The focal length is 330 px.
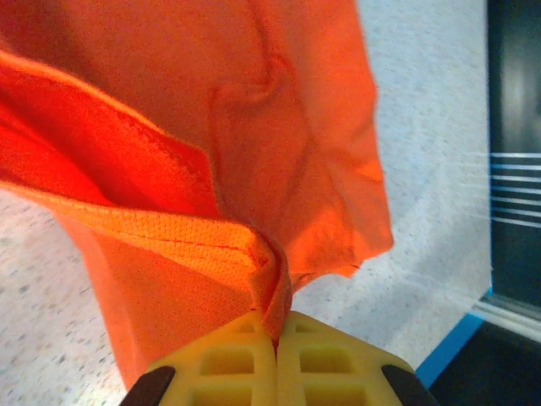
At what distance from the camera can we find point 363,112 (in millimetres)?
297

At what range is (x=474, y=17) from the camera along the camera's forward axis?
1.322 feet

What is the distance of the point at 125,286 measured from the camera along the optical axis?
0.572 feet

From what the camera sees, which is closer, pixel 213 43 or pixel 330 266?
pixel 213 43

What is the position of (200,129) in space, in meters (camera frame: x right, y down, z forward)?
(-0.046, -0.050, 0.216)

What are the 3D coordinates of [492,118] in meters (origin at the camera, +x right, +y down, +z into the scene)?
(0.325, -0.129, 0.483)

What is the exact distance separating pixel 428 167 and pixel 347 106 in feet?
0.551

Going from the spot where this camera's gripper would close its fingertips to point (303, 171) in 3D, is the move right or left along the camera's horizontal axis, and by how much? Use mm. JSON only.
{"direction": "right", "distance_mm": 24}

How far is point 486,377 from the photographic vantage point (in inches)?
19.65

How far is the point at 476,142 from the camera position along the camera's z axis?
1.487ft

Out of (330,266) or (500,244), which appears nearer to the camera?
(330,266)

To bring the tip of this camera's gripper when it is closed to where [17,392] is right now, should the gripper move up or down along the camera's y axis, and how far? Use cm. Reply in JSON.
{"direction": "down", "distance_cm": 7.1}

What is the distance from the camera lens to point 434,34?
1.184 ft

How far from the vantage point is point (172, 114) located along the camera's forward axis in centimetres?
20.6

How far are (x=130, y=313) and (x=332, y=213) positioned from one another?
18.1cm

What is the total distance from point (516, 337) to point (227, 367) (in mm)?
657

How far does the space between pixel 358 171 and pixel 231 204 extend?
13.7 cm

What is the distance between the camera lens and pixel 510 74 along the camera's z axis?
446mm

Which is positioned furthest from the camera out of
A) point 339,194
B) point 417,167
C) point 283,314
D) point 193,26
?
point 417,167

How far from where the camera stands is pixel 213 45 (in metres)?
0.217

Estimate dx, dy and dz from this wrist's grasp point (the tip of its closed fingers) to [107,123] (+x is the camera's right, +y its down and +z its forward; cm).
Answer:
(-8.3, -7.6, 7.2)

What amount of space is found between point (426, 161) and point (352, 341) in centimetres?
36.7

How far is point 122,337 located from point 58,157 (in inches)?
4.06

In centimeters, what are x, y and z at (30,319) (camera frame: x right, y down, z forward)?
(-13.6, 6.4, 18.5)

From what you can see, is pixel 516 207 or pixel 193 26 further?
pixel 516 207

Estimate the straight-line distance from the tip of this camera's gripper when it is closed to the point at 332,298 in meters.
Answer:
0.252

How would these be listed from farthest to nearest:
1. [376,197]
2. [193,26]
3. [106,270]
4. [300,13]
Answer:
1. [376,197]
2. [300,13]
3. [193,26]
4. [106,270]
